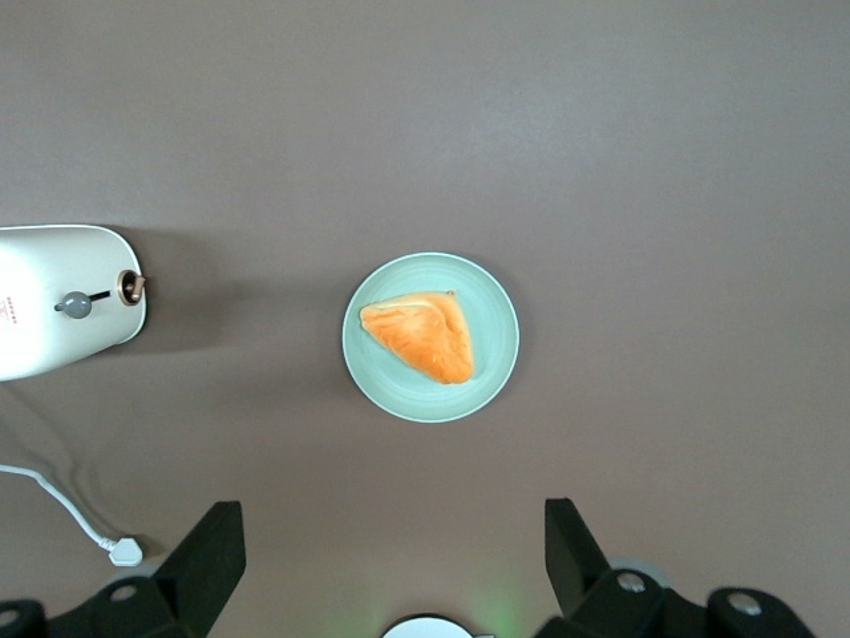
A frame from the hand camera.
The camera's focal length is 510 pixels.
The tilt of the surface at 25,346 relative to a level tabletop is 10°.
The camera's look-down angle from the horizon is 77°.
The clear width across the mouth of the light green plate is 7 inches.
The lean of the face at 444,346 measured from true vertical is 65°.
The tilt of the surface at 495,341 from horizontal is 10°.
